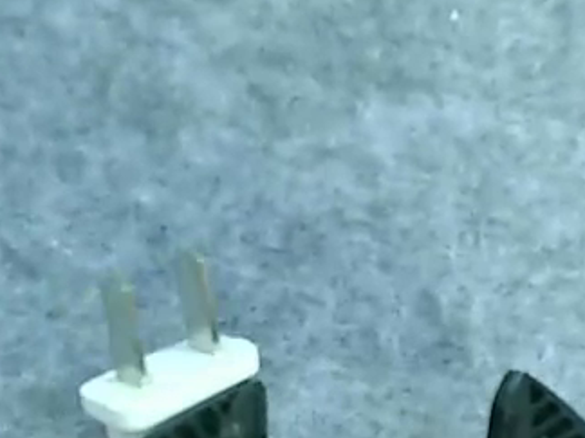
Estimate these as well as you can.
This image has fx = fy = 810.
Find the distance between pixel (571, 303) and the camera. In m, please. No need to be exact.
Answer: 0.13
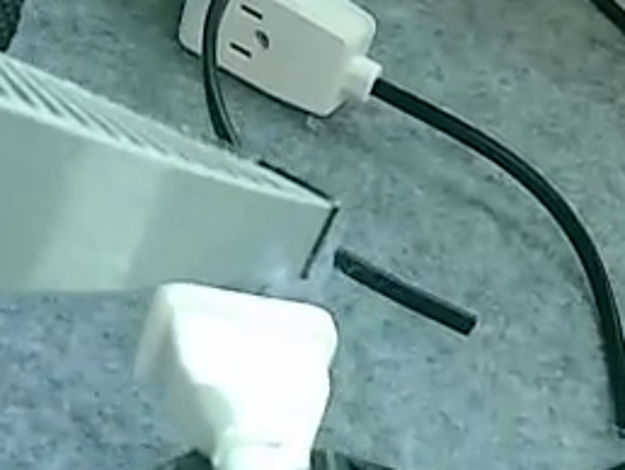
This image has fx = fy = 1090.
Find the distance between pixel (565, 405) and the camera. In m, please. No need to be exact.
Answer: 0.25
